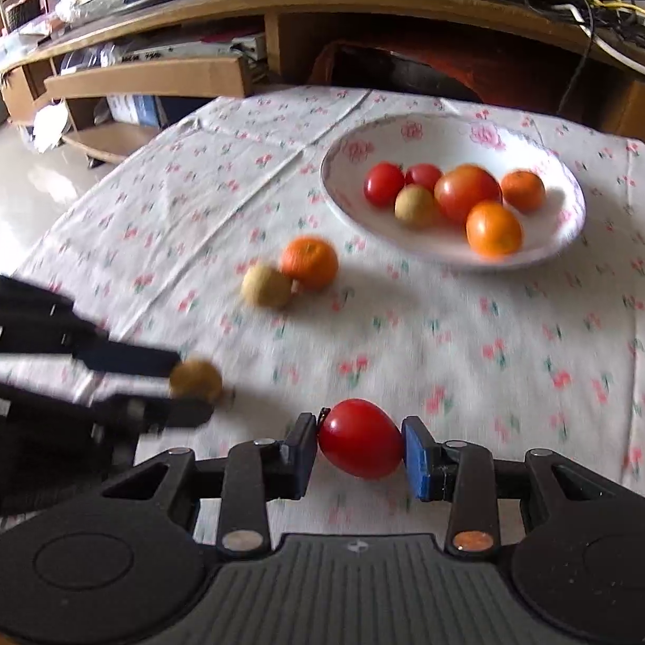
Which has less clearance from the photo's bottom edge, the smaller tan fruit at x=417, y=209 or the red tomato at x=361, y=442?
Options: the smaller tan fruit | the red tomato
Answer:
the red tomato
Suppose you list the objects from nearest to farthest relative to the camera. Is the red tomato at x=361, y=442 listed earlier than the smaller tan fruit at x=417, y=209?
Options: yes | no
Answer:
yes
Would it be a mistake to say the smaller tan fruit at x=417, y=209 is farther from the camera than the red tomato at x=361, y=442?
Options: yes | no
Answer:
no
